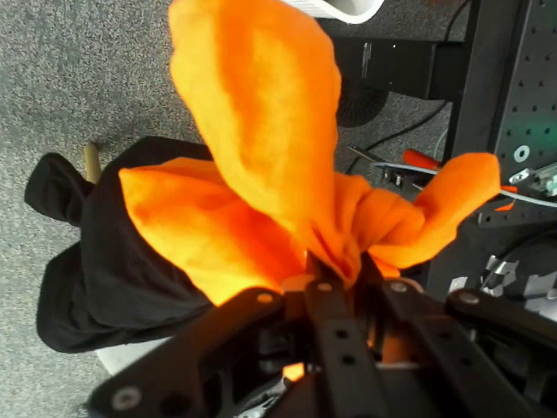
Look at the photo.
What's the range from the camera to the spot at <525, 381>? Answer in centimetres.

10.9 centimeters from the camera.

When you look at this photo, can you tell me which of the two, the spot at <128, 155> or the spot at <448, 330>, is positioned farther away from the camera that took it?

The spot at <128, 155> is more distant.

the spot at <160, 75> further than 50 centimeters from cam

Yes

Tell me how far into the scene the spot at <548, 134> sits, measured from the camera. Answer in centimetres.

That's 48.5 centimeters.

